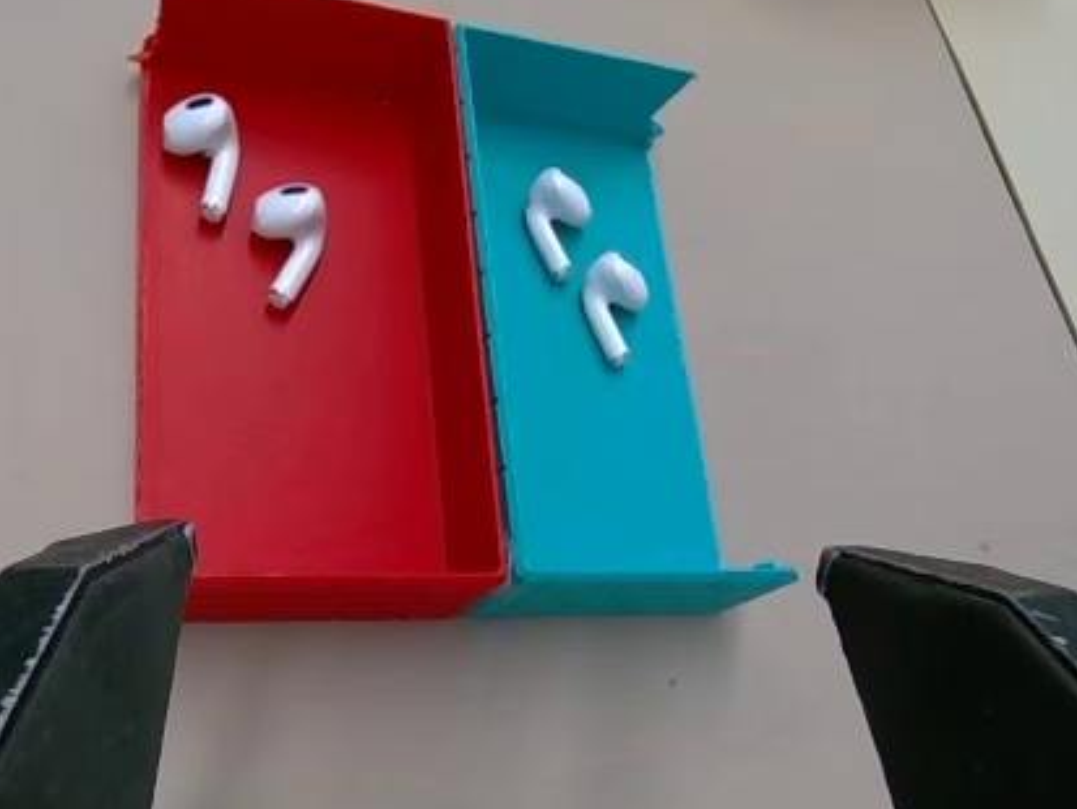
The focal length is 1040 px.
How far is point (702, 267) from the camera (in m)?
0.299
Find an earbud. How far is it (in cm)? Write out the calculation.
Position in the image: (556, 199)
Edge pixels: (540, 255), (571, 177)
Size in pixels = sqrt((571 - 540)**2 + (255 - 177)**2) = 84 px
True size ~ 2.3 cm
Depth = focal length * true size / size in pixels = 1040 * 2.3 / 84 = 28.5 cm
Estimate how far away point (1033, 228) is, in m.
0.363
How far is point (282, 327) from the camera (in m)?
0.244
